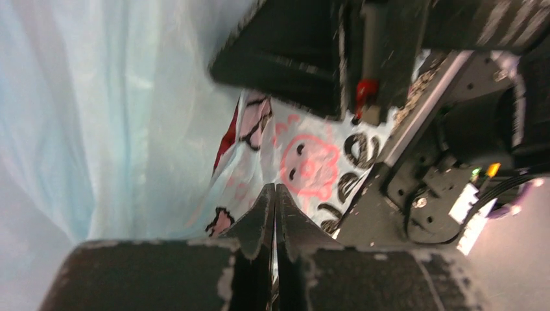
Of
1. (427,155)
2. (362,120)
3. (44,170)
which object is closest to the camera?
(362,120)

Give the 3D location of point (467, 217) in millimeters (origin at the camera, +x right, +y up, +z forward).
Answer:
(189, -61, 280)

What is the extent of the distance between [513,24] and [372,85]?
4.4 cm

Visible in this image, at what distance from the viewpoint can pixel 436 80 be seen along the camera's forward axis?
0.29 metres

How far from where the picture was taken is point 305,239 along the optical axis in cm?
7.9

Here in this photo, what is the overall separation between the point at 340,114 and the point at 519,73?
0.15 m

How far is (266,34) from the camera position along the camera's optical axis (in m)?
0.12

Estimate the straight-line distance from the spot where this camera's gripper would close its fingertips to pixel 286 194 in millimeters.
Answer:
24

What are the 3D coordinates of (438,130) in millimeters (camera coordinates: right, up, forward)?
(152, 25, 267)

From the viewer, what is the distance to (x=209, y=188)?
0.558 feet

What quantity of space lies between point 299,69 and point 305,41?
0.01 metres

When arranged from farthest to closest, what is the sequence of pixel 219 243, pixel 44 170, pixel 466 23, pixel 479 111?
pixel 479 111, pixel 44 170, pixel 466 23, pixel 219 243

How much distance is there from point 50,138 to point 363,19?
0.520 feet

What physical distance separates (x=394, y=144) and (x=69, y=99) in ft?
0.83

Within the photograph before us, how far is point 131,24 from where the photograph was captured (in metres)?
0.15

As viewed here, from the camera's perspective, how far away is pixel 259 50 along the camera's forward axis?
133mm

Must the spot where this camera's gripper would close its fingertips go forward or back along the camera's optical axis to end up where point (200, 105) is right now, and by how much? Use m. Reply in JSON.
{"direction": "forward", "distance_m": 0.020}

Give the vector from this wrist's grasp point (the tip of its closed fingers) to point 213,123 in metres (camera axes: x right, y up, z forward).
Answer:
(-0.038, 0.039, 0.023)

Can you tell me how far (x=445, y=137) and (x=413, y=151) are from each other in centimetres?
3.3

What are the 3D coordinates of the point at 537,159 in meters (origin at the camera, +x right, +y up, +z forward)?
(0.172, -0.002, 0.186)

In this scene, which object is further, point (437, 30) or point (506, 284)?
point (506, 284)

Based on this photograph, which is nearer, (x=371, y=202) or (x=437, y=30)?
(x=437, y=30)

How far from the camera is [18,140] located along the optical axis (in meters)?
0.14

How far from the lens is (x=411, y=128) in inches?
10.74

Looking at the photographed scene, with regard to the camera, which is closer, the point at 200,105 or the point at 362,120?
the point at 362,120

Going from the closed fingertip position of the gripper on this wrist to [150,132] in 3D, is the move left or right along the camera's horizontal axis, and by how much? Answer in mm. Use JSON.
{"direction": "left", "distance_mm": 71}

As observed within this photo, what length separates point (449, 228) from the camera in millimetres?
269
